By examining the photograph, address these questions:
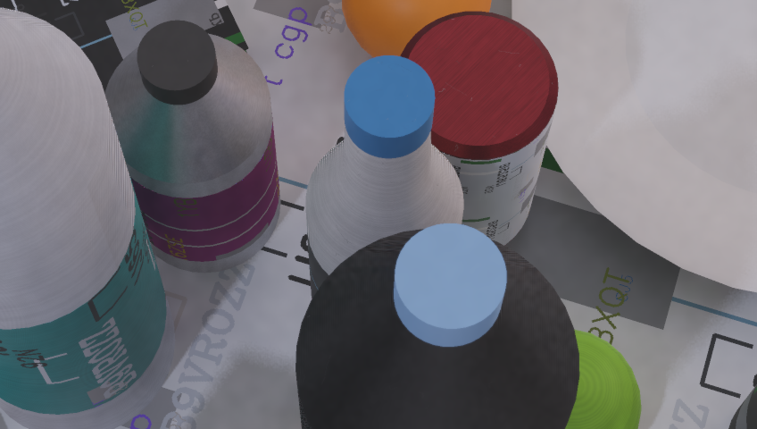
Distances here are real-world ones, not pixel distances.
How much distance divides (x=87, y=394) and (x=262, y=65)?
20.0cm

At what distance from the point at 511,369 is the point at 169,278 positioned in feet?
1.06

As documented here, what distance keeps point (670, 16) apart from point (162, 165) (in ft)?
0.92

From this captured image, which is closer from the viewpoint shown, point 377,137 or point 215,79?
point 377,137

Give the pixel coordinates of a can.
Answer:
(489, 112)

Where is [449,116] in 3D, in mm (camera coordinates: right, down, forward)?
(28, -39, 694)

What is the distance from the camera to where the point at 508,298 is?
0.50m

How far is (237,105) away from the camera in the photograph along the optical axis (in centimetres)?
69.6

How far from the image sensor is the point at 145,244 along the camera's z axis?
67.4 centimetres

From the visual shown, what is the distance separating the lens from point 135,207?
0.64 meters

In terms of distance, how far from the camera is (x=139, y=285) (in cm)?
67.3

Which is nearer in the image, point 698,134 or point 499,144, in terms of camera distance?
point 499,144

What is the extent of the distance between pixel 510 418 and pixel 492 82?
0.720 ft

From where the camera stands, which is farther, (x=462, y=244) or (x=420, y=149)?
(x=420, y=149)

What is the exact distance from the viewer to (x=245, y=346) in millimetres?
785

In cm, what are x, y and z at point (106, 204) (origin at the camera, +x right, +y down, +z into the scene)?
(-9.1, -0.3, 58.9)

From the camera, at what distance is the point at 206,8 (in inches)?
32.83

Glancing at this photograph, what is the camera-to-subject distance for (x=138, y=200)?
0.74m
